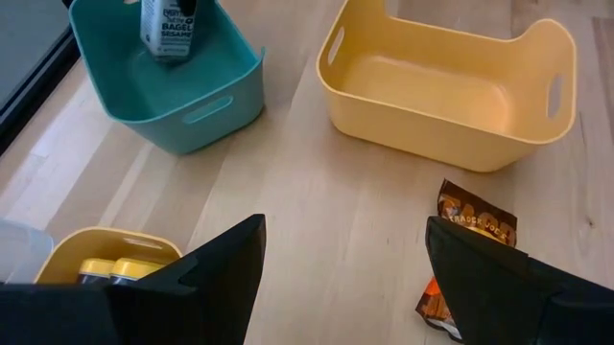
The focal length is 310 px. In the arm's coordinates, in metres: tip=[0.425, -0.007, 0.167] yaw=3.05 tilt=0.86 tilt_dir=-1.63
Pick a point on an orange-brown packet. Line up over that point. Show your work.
Orange-brown packet: at (463, 207)
Spot straight below the gripper: (331, 298)
Offset right in the image ~ 0.119 m
Offset up in the image ~ 0.070 m
Image right, in the arm's axes = (cos(yaw), sin(yaw)) = (cos(3.05), sin(3.05)) = (-0.996, 0.091)
Image up, in the arm's axes = (-sin(yaw), cos(yaw)) = (-0.091, -0.996)
Move = offset right * image right + offset up * image up = 0.119 * (-0.996, 0.091) + 0.070 * (-0.091, -0.996) = (-0.125, -0.059) m
Goal = tip + move = (0.425, -0.007) + (-0.125, -0.059) = (0.300, -0.066) m
Length of the move = sqrt((-0.125)**2 + (-0.059)**2) = 0.138 m
Already lined up (within 0.02 m)? 0.138 >= 0.02, so no
